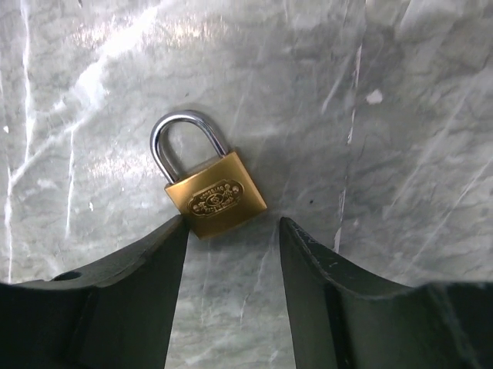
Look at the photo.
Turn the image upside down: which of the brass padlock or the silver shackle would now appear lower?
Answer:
the silver shackle
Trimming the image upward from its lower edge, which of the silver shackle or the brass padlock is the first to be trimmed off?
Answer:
the brass padlock
